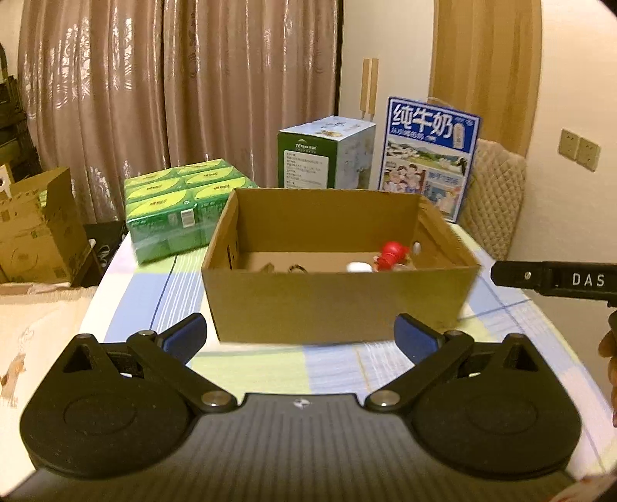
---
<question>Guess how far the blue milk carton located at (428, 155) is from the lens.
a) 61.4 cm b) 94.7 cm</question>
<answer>a</answer>
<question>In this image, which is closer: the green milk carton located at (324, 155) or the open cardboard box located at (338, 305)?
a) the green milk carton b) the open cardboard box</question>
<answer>b</answer>
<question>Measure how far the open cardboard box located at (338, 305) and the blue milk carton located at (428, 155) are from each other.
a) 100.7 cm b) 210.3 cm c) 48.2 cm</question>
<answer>c</answer>
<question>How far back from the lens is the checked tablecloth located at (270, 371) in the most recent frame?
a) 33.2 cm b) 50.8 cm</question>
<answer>a</answer>
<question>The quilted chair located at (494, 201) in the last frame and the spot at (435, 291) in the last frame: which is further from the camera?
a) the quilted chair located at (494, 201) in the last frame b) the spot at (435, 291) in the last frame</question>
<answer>a</answer>
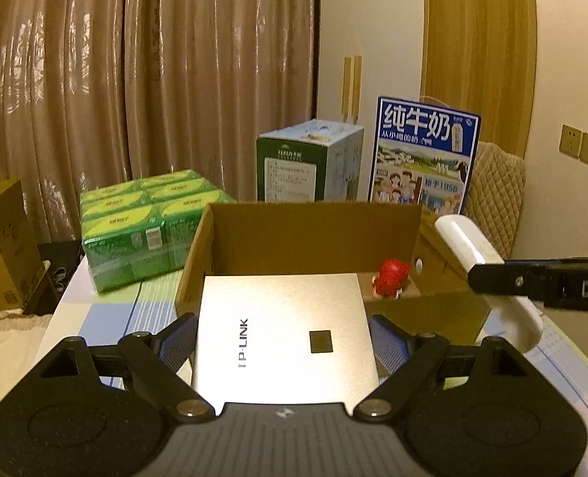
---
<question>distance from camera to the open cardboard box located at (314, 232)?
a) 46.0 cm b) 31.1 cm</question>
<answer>a</answer>
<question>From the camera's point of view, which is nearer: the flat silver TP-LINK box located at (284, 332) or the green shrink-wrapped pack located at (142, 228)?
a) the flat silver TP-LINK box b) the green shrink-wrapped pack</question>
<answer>a</answer>
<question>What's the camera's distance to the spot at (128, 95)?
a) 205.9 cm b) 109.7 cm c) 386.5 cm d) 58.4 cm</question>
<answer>b</answer>
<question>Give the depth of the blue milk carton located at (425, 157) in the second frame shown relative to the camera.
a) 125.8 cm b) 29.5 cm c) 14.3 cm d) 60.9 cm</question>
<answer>d</answer>
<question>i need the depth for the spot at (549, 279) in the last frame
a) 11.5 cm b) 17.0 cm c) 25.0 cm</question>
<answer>a</answer>
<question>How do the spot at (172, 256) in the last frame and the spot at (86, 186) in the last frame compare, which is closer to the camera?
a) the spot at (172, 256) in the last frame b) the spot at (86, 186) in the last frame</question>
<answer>a</answer>
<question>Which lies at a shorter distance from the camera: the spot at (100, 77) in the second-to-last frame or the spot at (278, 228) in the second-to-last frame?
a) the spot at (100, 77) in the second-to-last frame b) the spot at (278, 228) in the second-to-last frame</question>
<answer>b</answer>
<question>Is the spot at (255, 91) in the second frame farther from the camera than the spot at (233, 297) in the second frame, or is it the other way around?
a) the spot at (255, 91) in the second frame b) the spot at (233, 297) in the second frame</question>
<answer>a</answer>
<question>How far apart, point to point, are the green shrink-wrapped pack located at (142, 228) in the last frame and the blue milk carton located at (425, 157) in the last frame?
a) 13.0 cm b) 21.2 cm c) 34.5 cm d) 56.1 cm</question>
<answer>d</answer>
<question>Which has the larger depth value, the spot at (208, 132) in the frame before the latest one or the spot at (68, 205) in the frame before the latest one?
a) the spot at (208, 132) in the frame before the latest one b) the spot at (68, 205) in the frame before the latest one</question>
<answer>a</answer>
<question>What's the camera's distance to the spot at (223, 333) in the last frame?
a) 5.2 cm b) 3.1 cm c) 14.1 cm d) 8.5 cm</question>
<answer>c</answer>
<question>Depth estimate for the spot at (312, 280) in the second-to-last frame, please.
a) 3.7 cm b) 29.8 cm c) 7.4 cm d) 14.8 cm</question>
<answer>b</answer>
